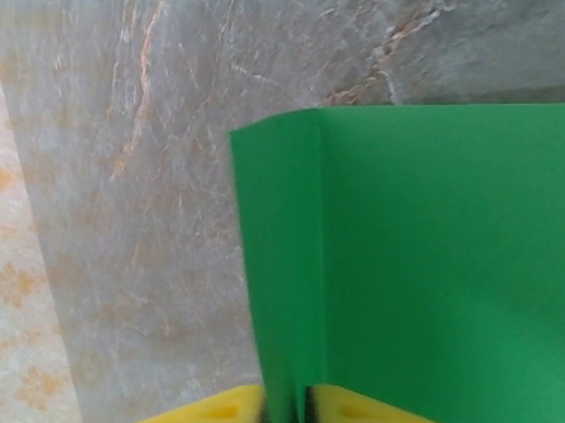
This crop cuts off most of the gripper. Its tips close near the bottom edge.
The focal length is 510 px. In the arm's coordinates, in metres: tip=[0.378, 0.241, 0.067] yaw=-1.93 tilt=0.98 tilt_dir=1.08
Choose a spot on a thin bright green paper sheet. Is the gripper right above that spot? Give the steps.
Thin bright green paper sheet: at (481, 267)
Going straight down, the gripper lands at: (438, 336)
Offset right in the image ≈ 0.007 m
Offset up in the image ≈ 0.019 m
Image right, in the arm's axes = (cos(yaw), sin(yaw)) = (cos(-1.93), sin(-1.93)) = (-0.352, -0.936)
Image up, in the arm's axes = (-sin(yaw), cos(yaw)) = (0.936, -0.352)
Move = offset right * image right + offset up * image up = 0.007 * (-0.352, -0.936) + 0.019 * (0.936, -0.352) = (0.015, -0.013) m
Target = tip + move = (0.378, 0.241) + (0.015, -0.013) = (0.393, 0.228) m
Distance to move = sqrt(0.015^2 + (-0.013)^2) = 0.01985 m
Lined up (within 0.02 m)? 0.01985 < 0.02, so yes
